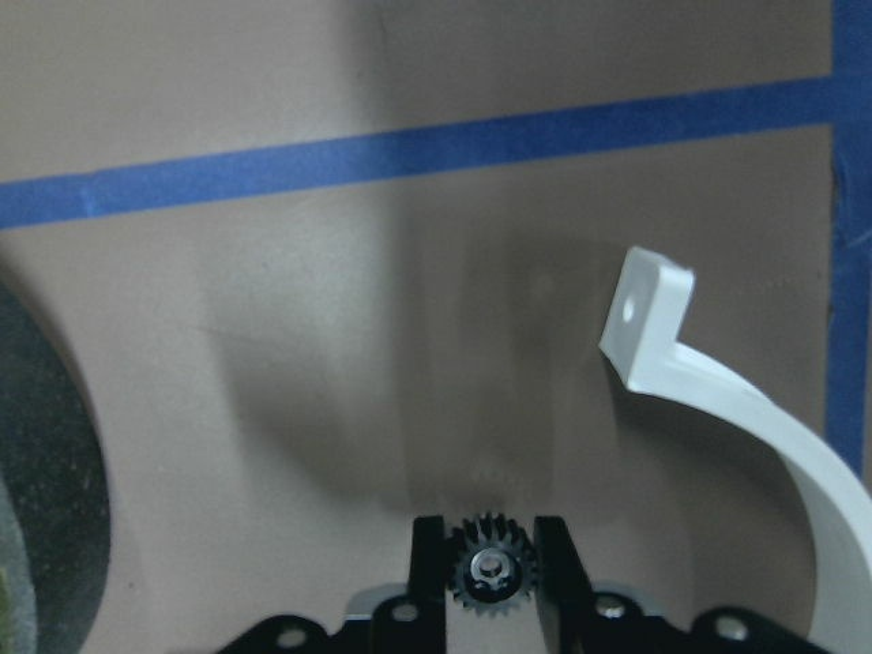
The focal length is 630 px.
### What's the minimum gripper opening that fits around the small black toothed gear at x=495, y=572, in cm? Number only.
1.9

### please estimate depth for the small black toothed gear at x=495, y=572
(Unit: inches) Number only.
5.6

